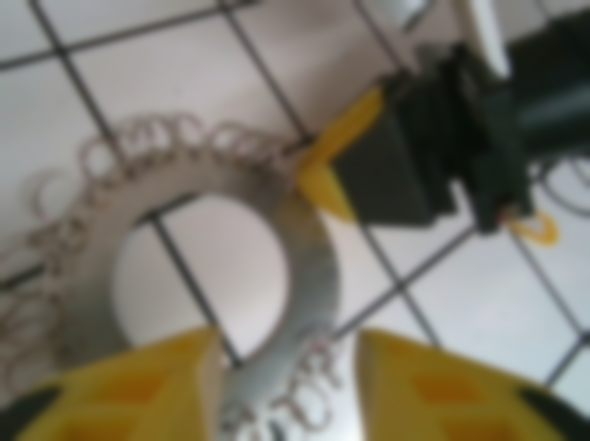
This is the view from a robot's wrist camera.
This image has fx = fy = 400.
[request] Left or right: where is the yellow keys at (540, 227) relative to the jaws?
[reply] right
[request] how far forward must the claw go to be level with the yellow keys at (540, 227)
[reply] approx. 17.2 cm
